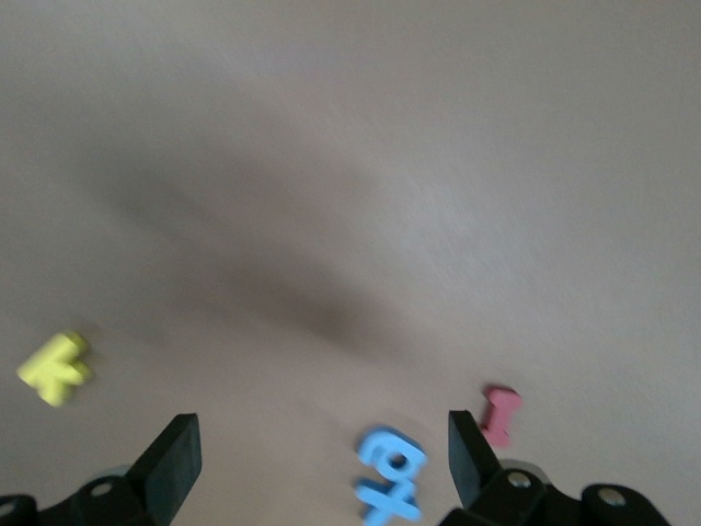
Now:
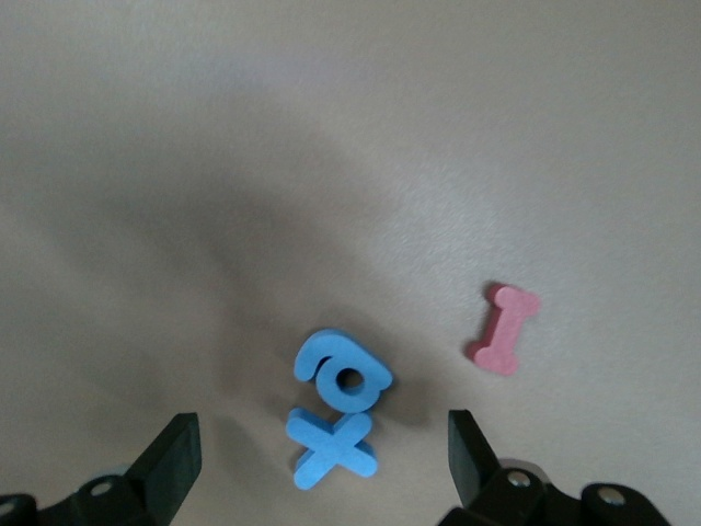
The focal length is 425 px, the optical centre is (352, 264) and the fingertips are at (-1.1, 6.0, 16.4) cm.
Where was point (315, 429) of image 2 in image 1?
[376, 493]
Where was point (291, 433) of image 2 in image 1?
[360, 496]
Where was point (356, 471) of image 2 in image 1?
[406, 517]
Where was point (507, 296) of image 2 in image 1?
[499, 396]
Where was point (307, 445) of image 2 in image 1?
[371, 503]
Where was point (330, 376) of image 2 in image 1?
[384, 459]
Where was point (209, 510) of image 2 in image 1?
out of view
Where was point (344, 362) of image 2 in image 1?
[392, 449]
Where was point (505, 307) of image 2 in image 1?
[498, 403]
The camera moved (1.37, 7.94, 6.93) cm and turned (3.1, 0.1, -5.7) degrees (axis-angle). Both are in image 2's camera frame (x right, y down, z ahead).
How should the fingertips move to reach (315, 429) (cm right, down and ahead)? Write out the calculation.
In image 1: (376, 493)
Lens distortion: small
Corrected for the turn = (376, 493) rotated by (-3.1, -0.1, 5.7) degrees = (351, 525)
Shift in y = 525 - 429 = 96 px
Pixels from centre = 525 - 264 = 261 px
Depth = (focal length · move down - pixels from centre · move ahead) / shift = (425 · 7.94 - 261 · 6.93) / 96 = (3374.5 - 1808.73) / 96 = 1565.77 / 96 = 16.3 cm
Right of the camera = (x - centre x) · depth / focal length = (315 - 352) · 16.3 / 425 = -1.4 cm
Down from the camera = (y - centre y) · depth / focal length = (429 - 264) · 16.3 / 425 = 6.3 cm
Offset = (right, down, depth) - fingertips = (-1.4, 6.3, 16.3) - (-1.1, 6.0, 16.4) = (-0.3, 0.3, -0.1) cm
Between the fingers? yes
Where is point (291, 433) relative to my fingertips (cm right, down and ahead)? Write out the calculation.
In image 1: (360, 496)
Lens distortion: small
Corrected for the turn = (360, 496) rotated by (-3.1, -0.1, 5.7) degrees = (335, 526)
Shift in y = 526 - 433 = 93 px
Pixels from centre = 526 - 264 = 262 px
Depth = (focal length · move down - pixels from centre · move ahead) / shift = (425 · 7.94 - 262 · 6.93) / 93 = (3374.5 - 1815.66) / 93 = 1558.84 / 93 = 16.8 cm
Right of the camera = (x - centre x) · depth / focal length = (291 - 352) · 16.8 / 425 = -2.4 cm
Down from the camera = (y - centre y) · depth / focal length = (433 - 264) · 16.8 / 425 = 6.7 cm
Offset = (right, down, depth) - fingertips = (-2.4, 6.7, 16.8) - (-1.1, 6.0, 16.4) = (-1.3, 0.7, 0.4) cm
Between the fingers? yes
